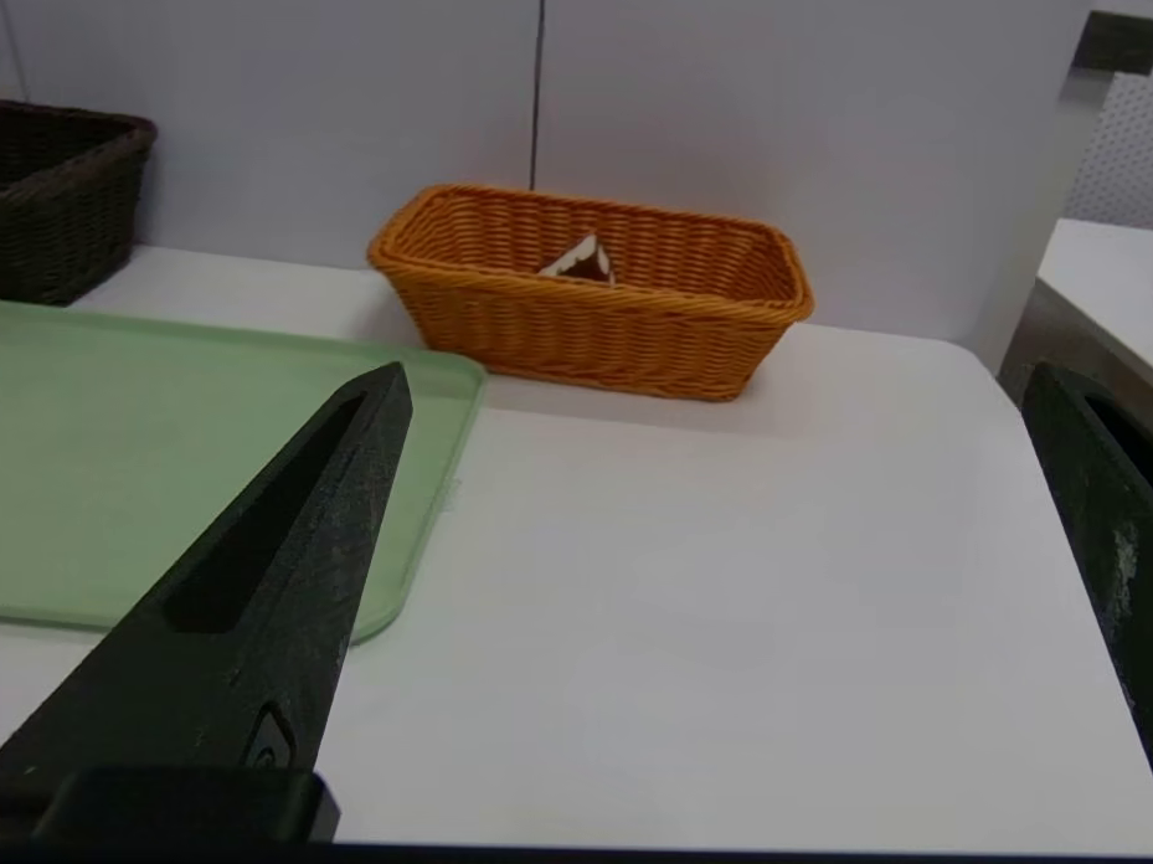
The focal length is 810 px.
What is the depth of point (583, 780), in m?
0.30
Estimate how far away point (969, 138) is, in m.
0.63
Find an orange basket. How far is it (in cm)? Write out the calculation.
Location: (668, 334)
Edges: (372, 264), (797, 320)
Apparent size = sqrt((797 - 372)^2 + (320 - 264)^2) = 429 px
Real size ≈ 26.6 cm
Distance = focal length * real size / apparent size = 810 * 26.6 / 429 = 50.2 cm
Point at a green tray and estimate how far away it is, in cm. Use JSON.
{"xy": [61, 433], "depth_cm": 44.0}
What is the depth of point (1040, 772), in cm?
33.0
